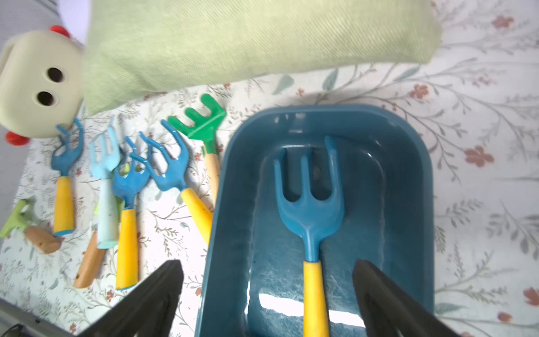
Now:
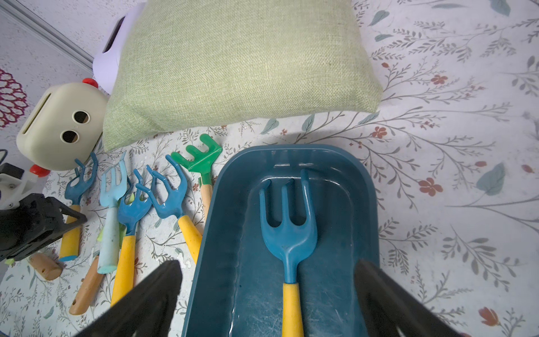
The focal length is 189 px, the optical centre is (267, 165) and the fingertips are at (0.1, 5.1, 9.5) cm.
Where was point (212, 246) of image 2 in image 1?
[224, 223]
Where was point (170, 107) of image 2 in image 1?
[163, 58]
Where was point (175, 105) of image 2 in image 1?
[169, 55]
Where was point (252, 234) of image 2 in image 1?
[265, 208]
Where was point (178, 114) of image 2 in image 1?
[173, 67]
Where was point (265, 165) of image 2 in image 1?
[280, 131]
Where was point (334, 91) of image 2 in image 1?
[379, 32]
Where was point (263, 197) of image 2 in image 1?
[278, 168]
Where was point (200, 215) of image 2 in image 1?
[205, 187]
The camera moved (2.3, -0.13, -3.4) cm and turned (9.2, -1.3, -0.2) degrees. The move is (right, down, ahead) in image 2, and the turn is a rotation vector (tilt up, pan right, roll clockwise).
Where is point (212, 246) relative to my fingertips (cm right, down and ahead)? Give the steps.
Same point in image 1: (224, 223)
Lens distortion: small
Corrected for the turn = (224, 223) rotated by (-9.2, 1.3, 0.2) degrees = (226, 258)
Parallax in x = 226 - 212 = 14 px
Pixels from centre = 226 - 267 = -41 px
Depth = (focal length · move right - pixels from centre · move ahead) / parallax = (189 · 2.3 - (-41) · (-3.4)) / 14 = (434.7 - 139.4) / 14 = 295.3 / 14 = 21.1 cm
Right of the camera ≈ -6.1 cm
Down from the camera ≈ 8.5 cm
Offset = (right, down, depth) - fingertips = (-6.1, 8.5, 21.1) - (0.1, 5.1, 9.5) = (-6.2, 3.4, 11.6) cm
Between the fingers? no
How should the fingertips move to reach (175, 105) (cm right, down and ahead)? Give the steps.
Same point in image 1: (169, 55)
Lens distortion: small, but non-square pixels can throw off triangulation
Estimated depth ≈ 24.7 cm
Right of the camera ≈ -12.0 cm
Down from the camera ≈ -7.3 cm
Offset = (right, down, depth) - fingertips = (-12.0, -7.3, 24.7) - (0.1, 5.1, 9.5) = (-12.1, -12.4, 15.2) cm
Between the fingers? no
